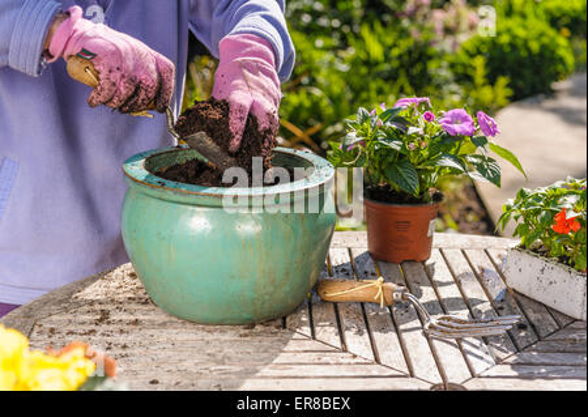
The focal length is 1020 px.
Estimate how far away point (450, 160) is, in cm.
154.0
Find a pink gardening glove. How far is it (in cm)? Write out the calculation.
Pixel: (115, 64)
Edges: (59, 26), (169, 101)
Apparent size = √((169 − 59)² + (101 − 26)²) = 133 px
Actual size ≈ 18.2 cm
Depth = focal length × actual size / apparent size = 1020 × 18.2 / 133 = 139.6 cm
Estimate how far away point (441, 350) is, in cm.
134.0
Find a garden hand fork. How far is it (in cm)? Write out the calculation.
Pixel: (404, 296)
Edges: (320, 283), (511, 327)
Apparent size = √((511 − 320)² + (327 − 283)²) = 196 px
Actual size ≈ 27.8 cm
Depth = focal length × actual size / apparent size = 1020 × 27.8 / 196 = 144.7 cm
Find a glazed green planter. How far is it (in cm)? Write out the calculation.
Pixel: (228, 239)
Edges: (123, 234), (329, 242)
Apparent size = √((329 − 123)² + (242 − 234)²) = 206 px
Actual size ≈ 27.3 cm
Depth = focal length × actual size / apparent size = 1020 × 27.3 / 206 = 135.2 cm
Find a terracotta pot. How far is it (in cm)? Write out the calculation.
Pixel: (400, 230)
Edges: (367, 228), (433, 233)
Apparent size = √((433 − 367)² + (233 − 228)²) = 66 px
Actual size ≈ 10.4 cm
Depth = focal length × actual size / apparent size = 1020 × 10.4 / 66 = 160.7 cm
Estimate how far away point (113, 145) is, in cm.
161.3
